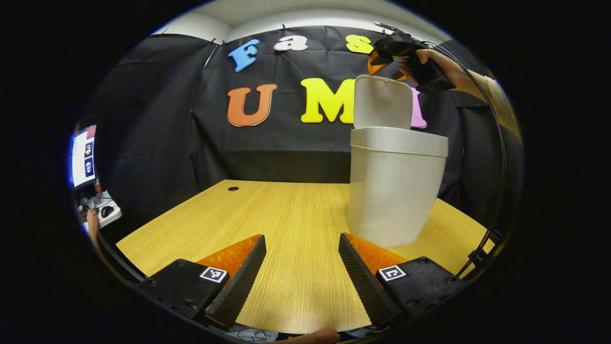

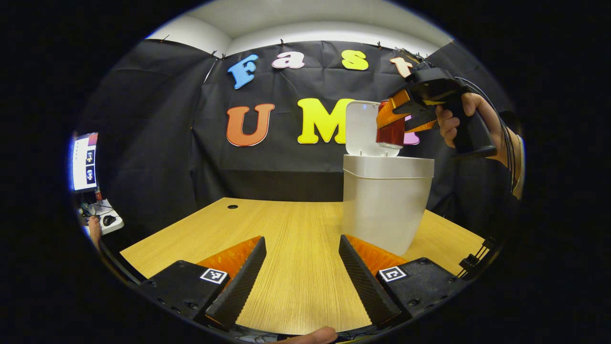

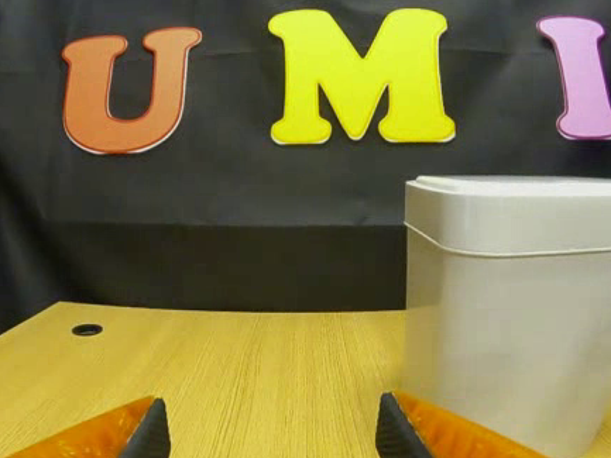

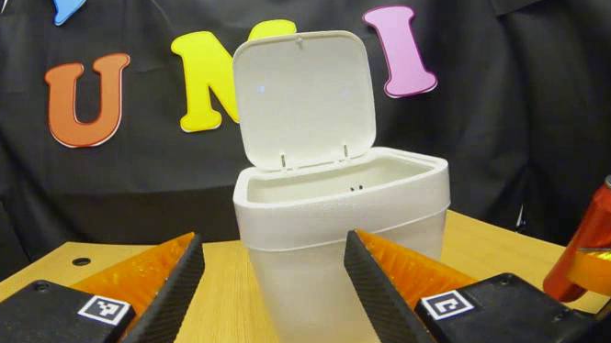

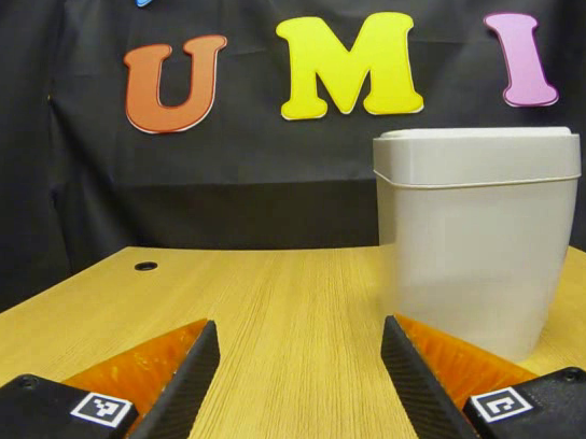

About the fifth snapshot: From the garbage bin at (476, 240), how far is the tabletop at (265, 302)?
The distance is about 362 millimeters.
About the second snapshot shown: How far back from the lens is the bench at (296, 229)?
Roughly 476 millimeters from the viewpoint.
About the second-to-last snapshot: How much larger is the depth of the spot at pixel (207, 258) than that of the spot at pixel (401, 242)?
Around 396 millimeters, I think.
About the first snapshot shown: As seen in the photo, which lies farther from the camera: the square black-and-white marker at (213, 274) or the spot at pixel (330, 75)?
It's the spot at pixel (330, 75).
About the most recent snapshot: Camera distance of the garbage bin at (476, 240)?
254 millimeters or so.
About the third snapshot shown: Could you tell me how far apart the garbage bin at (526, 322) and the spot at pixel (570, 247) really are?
Roughly 64 millimeters.
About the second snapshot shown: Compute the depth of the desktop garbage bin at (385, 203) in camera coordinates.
Depth: 254 millimeters.
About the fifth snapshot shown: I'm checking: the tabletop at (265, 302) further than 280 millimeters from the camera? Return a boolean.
true
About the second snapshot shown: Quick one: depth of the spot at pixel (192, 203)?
Estimated at 764 millimeters.
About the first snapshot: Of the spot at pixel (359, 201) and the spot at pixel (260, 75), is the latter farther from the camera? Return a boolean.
true
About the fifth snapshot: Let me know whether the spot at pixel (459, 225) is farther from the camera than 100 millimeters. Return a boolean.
true
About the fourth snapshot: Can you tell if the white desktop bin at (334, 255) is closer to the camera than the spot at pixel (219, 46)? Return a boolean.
true
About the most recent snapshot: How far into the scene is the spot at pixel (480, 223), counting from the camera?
Around 248 millimeters.
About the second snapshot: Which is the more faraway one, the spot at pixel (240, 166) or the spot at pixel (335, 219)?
I'd go with the spot at pixel (240, 166).
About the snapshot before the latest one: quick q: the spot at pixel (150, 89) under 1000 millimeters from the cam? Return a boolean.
true
